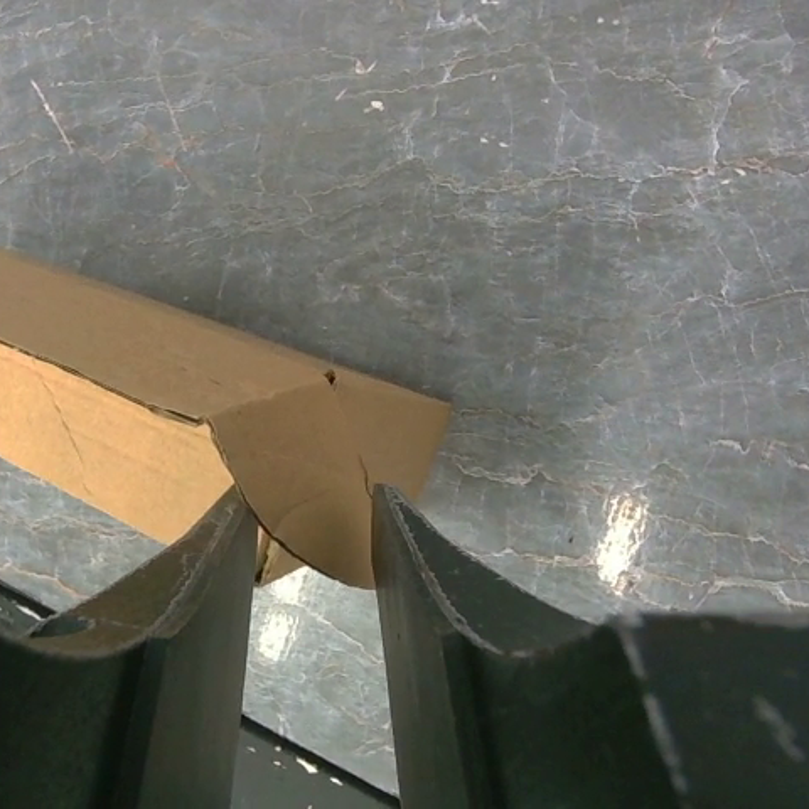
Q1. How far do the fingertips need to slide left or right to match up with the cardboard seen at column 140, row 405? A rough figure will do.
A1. Roughly 2in left.

